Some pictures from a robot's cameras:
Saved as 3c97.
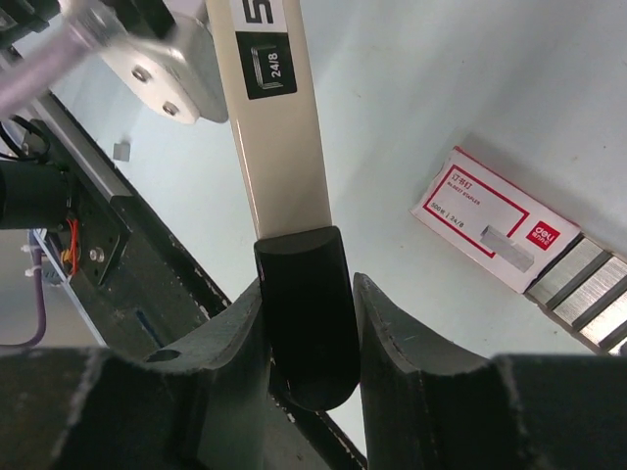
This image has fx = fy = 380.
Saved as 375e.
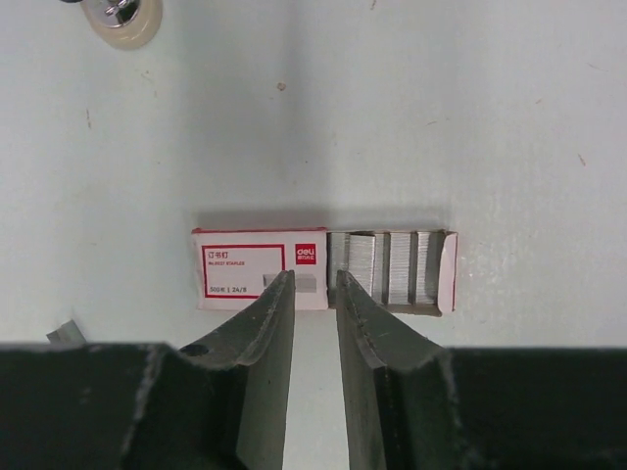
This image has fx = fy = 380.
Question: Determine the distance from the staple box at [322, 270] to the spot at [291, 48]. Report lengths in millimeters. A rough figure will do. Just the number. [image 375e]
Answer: 106

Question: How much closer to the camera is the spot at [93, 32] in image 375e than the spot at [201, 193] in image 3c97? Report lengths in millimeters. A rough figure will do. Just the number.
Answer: 96

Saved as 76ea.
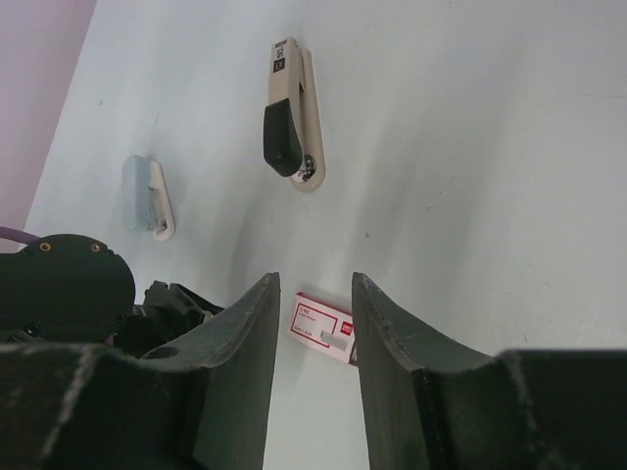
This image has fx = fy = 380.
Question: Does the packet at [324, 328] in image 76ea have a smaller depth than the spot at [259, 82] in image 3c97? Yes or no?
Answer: No.

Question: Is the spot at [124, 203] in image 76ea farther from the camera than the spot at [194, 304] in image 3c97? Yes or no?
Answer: Yes.

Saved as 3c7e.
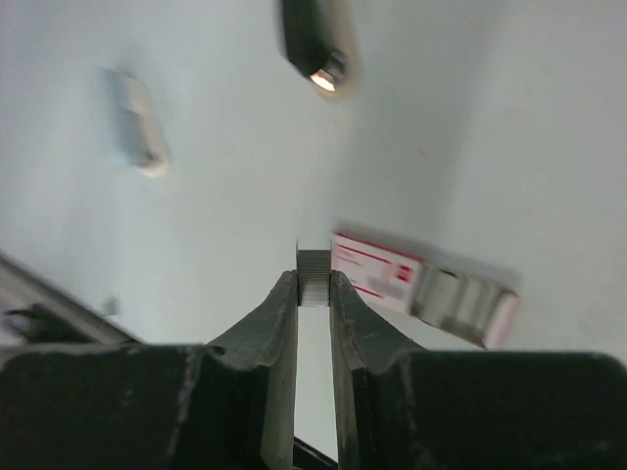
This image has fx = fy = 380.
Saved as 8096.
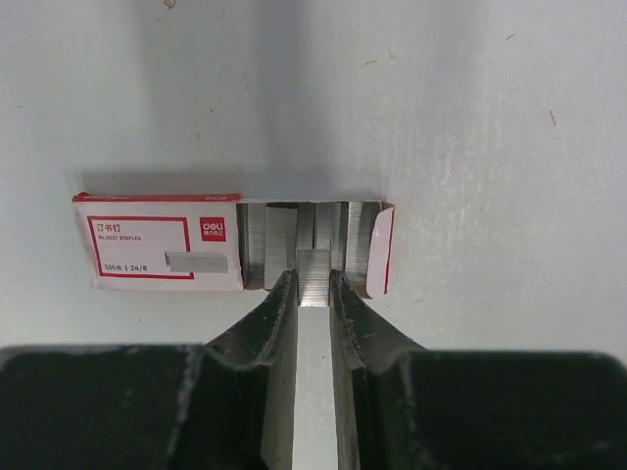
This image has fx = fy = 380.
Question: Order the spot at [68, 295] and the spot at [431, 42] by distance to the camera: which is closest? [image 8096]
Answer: spot at [431, 42]

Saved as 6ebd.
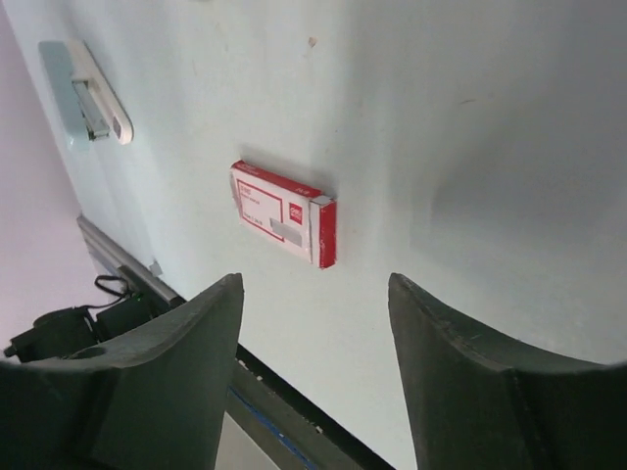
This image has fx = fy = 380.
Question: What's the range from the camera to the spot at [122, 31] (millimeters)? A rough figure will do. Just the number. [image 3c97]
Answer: 120

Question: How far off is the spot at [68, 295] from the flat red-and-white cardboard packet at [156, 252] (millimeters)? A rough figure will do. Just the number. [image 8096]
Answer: 59

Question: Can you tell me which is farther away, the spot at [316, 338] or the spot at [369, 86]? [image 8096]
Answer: spot at [316, 338]

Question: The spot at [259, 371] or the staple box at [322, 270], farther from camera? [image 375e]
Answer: staple box at [322, 270]

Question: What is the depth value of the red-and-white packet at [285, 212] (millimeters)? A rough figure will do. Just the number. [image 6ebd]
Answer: 200

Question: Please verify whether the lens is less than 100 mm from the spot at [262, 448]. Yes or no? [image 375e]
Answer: Yes.

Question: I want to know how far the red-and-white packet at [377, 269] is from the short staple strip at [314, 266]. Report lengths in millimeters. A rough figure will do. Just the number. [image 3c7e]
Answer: 128

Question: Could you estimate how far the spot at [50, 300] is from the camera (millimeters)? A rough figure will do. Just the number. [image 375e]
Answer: 212

